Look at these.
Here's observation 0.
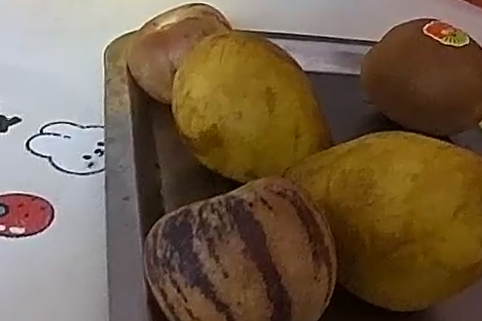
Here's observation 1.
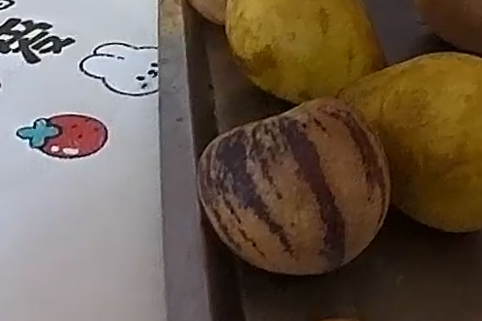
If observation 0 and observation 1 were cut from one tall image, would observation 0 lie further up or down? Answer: up
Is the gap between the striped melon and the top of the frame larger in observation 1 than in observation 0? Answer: no
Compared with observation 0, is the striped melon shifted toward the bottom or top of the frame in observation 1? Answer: top
